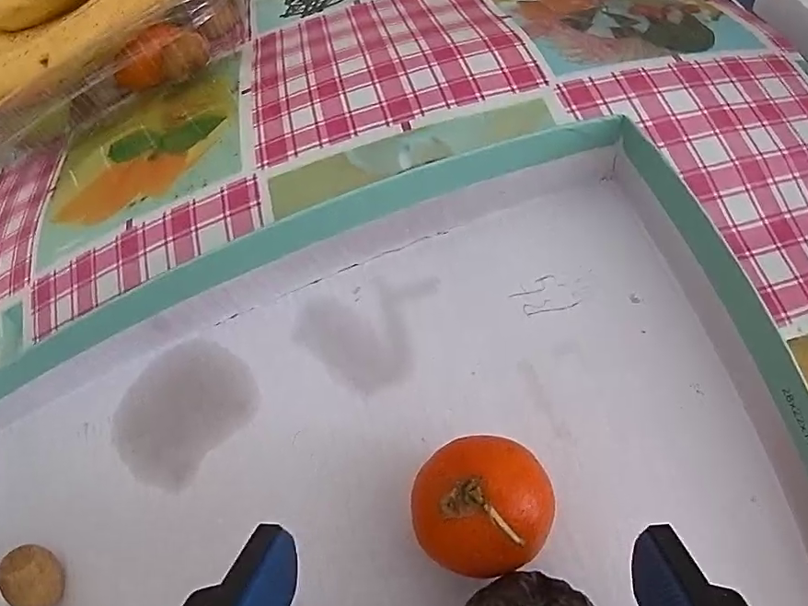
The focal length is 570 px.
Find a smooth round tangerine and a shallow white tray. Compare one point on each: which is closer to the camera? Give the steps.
Smooth round tangerine: pixel (480, 499), depth ≈ 12.8 cm
Shallow white tray: pixel (536, 304), depth ≈ 17.8 cm
Depths: 12.8 < 17.8
Closer: smooth round tangerine
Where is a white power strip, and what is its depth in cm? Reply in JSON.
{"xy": [797, 0], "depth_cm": 20.1}
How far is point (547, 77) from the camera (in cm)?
20.7
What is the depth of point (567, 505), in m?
0.156
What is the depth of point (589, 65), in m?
0.207
